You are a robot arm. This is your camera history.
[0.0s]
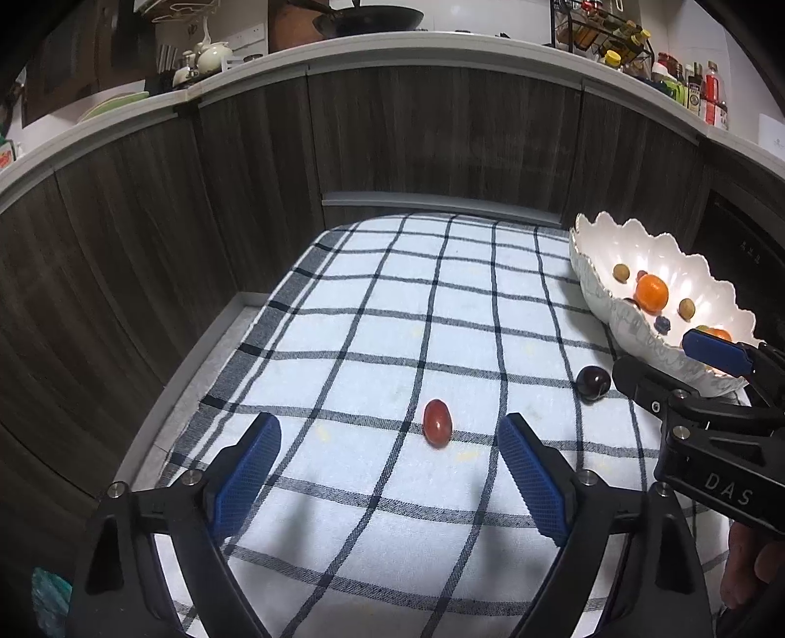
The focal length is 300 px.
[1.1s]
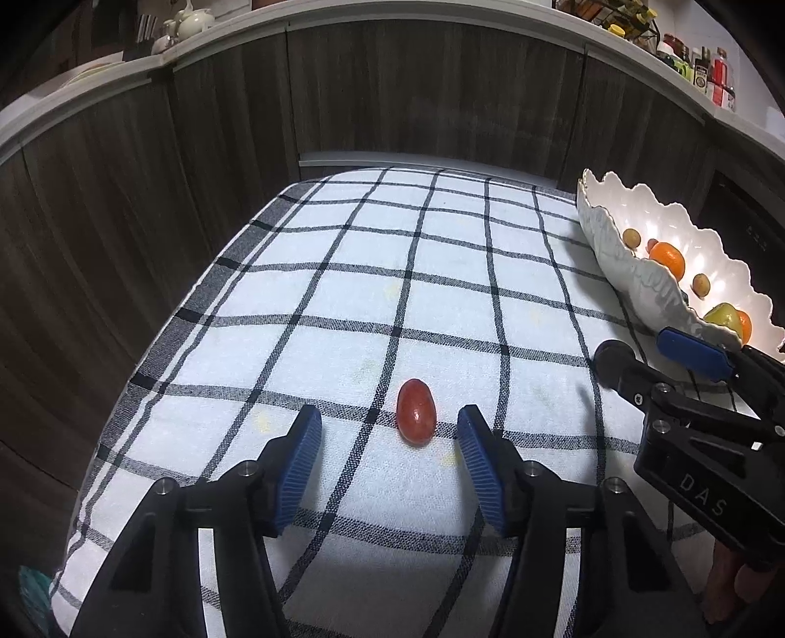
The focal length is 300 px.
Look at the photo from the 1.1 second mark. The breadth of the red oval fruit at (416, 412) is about 1.8 cm.
